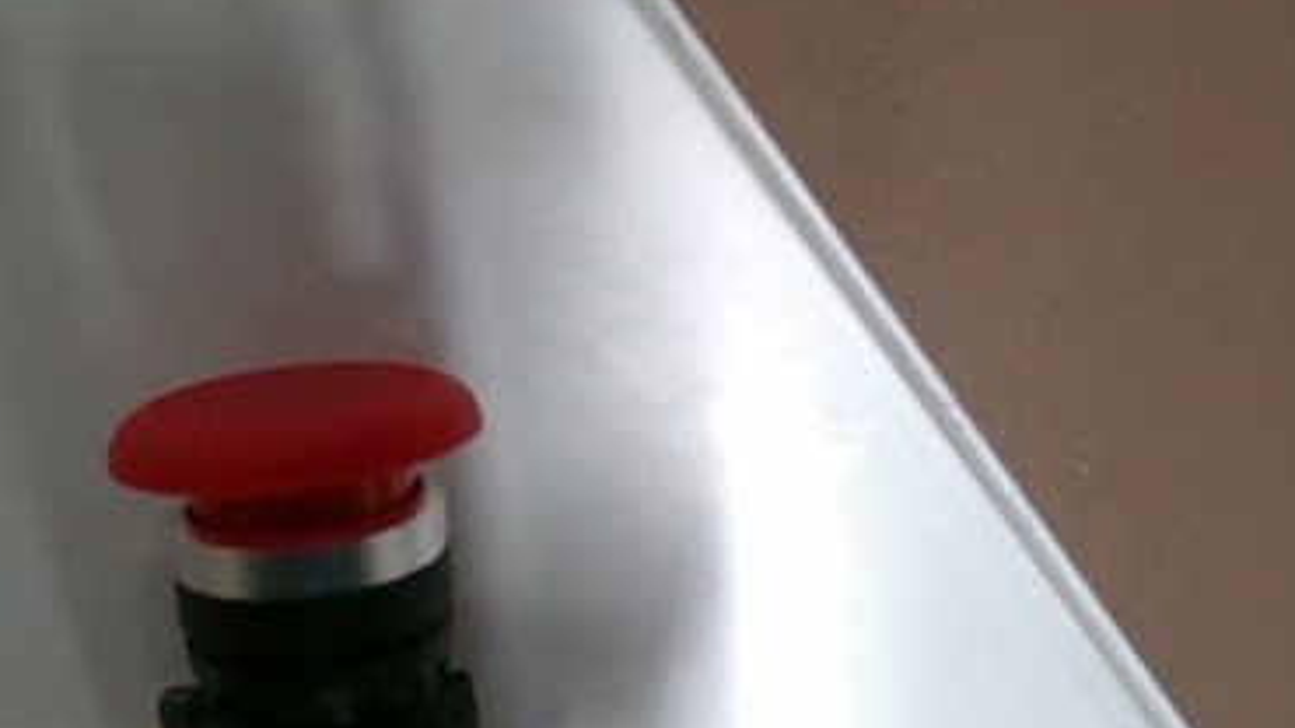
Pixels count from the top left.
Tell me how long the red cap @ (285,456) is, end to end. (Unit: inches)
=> The overall length of the red cap @ (285,456) works out to 1.4 in.
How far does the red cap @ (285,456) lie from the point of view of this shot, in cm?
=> From the lens, the red cap @ (285,456) is about 13.3 cm away.
